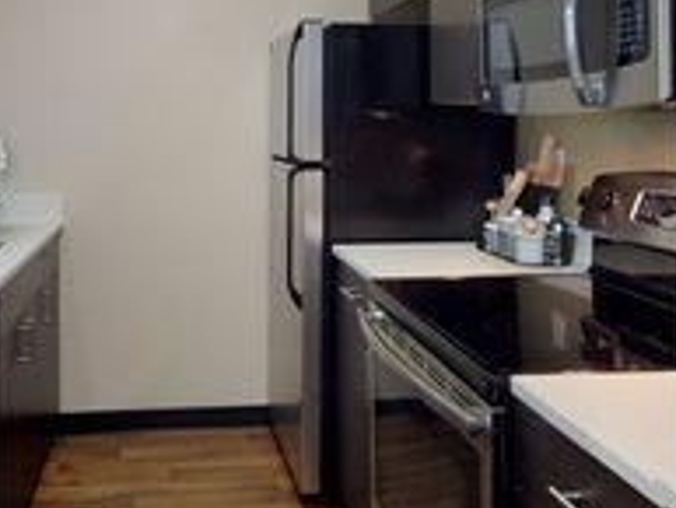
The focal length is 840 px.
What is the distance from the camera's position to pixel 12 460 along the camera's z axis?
2412 millimetres

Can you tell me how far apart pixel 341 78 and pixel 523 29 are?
2.86 feet

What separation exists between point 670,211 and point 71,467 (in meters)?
2.29

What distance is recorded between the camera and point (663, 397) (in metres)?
1.33

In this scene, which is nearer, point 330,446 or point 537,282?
point 537,282

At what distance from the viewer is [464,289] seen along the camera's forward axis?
2.11 metres

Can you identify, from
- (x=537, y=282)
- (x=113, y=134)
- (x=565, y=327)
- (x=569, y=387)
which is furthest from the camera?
(x=113, y=134)

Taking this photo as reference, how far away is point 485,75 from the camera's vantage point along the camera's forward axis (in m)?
2.17

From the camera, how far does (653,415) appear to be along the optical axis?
49.0 inches

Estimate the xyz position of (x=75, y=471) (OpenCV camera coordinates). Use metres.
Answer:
(-0.99, 0.79, 3.16)

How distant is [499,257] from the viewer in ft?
8.46

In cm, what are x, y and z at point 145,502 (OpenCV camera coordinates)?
(-68, 83, 294)

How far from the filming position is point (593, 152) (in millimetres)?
2576

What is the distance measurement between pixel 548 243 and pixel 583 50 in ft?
3.28

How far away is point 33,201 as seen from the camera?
338 cm

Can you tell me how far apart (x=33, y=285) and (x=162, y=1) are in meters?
1.39

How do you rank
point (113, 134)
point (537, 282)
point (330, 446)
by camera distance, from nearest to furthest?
point (537, 282), point (330, 446), point (113, 134)

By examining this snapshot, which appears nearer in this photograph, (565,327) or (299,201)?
(565,327)

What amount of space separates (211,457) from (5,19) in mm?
1965

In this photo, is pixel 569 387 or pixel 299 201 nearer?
pixel 569 387

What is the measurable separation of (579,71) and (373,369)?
1019 mm

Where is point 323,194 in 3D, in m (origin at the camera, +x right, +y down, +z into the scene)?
(-0.06, -0.20, 2.70)

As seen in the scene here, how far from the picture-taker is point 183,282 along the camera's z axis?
140 inches
